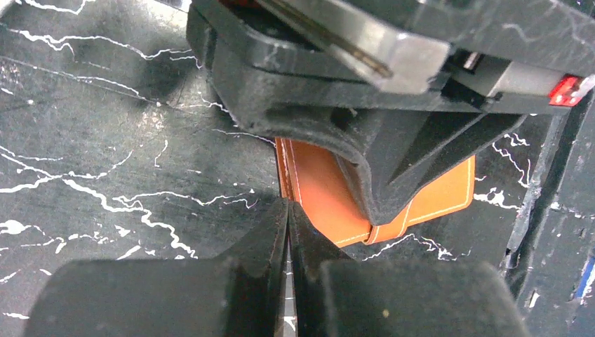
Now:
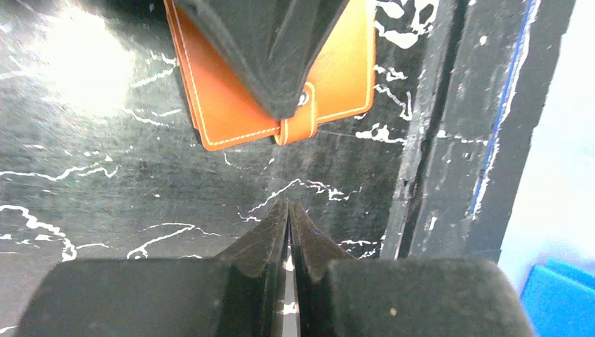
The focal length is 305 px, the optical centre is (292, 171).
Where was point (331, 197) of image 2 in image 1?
[440, 257]
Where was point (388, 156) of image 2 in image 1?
[501, 222]
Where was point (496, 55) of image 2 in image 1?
out of view
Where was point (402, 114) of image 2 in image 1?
[520, 181]
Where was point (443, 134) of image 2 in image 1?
[556, 206]
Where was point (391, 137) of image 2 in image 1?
[506, 202]
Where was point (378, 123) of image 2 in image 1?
[495, 187]
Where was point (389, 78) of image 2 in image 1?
[512, 143]
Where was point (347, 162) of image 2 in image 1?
[460, 223]
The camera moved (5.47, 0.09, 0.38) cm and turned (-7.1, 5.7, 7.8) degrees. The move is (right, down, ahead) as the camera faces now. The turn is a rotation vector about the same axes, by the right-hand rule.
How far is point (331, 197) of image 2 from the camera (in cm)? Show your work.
Same point in image 1: (440, 257)
Lens distortion: small
Corrected for the turn = (440, 257) rotated by (7.1, -5.7, -7.8) degrees = (408, 197)
Parallax in x = 408 − 331 = 77 px
Pixels from centre = 408 − 292 = 116 px
Depth = (focal length × move right − pixels from centre × move ahead) / parallax = (305 × 5.47 − 116 × 0.38) / 77 = (1668.35 − 44.08) / 77 = 1624.27 / 77 = 21.1 cm
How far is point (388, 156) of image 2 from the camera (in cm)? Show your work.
Same point in image 1: (501, 222)
Lens distortion: small
Corrected for the turn = (501, 222) rotated by (7.1, -5.7, -7.8) degrees = (460, 157)
Parallax in x = 460 − 388 = 72 px
Pixels from centre = 460 − 292 = 168 px
Depth = (focal length × move right − pixels from centre × move ahead) / parallax = (305 × 5.47 − 168 × 0.38) / 72 = (1668.35 − 63.84) / 72 = 1604.51 / 72 = 22.3 cm
